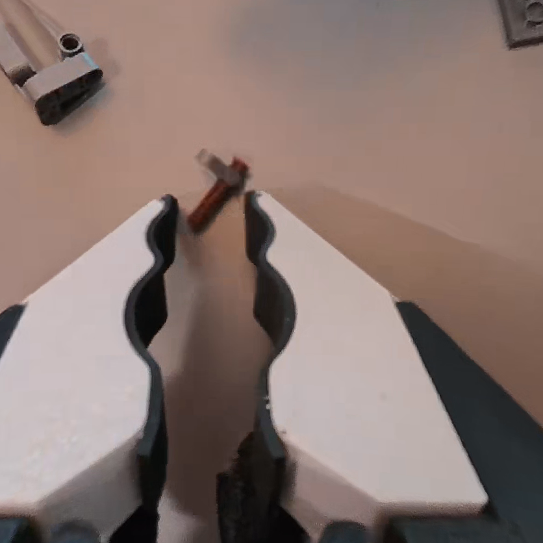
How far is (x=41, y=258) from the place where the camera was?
15.5cm

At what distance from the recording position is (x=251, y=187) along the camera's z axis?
0.154 meters

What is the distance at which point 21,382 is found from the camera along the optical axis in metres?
0.075

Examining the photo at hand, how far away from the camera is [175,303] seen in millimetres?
152

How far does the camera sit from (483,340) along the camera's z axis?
0.148 metres

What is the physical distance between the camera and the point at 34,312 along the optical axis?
0.289ft

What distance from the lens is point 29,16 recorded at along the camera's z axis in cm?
16.0
